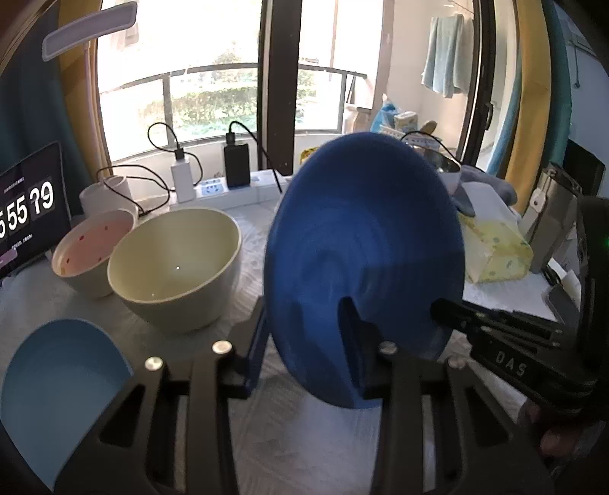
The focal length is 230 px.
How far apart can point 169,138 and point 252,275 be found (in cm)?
179.9

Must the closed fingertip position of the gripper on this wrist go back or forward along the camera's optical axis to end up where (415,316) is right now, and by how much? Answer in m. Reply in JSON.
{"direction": "forward", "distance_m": 0.025}

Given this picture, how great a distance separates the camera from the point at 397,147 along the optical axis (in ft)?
0.382

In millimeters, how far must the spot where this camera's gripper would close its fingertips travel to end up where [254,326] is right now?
45

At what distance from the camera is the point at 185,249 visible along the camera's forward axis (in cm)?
21.0

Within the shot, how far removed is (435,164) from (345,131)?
1.993 m

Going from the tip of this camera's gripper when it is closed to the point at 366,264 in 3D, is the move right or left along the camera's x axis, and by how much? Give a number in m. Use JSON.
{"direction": "right", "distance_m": 0.046}

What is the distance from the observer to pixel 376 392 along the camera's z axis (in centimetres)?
6.4

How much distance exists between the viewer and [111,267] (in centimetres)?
13.8

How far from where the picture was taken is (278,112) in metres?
0.427

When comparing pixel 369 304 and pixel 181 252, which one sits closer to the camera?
pixel 369 304

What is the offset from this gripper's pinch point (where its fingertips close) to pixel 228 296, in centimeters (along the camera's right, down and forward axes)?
(-5.6, 0.3, 3.8)

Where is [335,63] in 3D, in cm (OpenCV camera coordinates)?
(29.3, -163.6, 161.1)

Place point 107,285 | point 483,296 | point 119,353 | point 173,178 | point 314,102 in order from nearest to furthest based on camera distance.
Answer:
1. point 119,353
2. point 107,285
3. point 483,296
4. point 173,178
5. point 314,102

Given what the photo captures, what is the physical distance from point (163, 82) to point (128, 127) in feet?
1.443

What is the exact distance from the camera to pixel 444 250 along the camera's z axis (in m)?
0.155

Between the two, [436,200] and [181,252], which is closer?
[436,200]

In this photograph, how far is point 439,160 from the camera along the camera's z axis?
0.283 metres

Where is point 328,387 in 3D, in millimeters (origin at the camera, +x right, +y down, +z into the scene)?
(13, 69, 99)

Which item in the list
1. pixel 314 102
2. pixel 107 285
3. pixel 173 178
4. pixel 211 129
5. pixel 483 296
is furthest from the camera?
pixel 314 102

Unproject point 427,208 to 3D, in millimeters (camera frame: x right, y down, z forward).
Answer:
(86, -26, 143)

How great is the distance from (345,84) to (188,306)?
2298mm

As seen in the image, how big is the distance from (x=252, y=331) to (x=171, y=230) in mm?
164

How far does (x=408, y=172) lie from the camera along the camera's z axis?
129 mm

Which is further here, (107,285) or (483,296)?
(483,296)

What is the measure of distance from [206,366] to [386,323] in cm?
13.3

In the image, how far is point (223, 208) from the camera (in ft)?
1.085
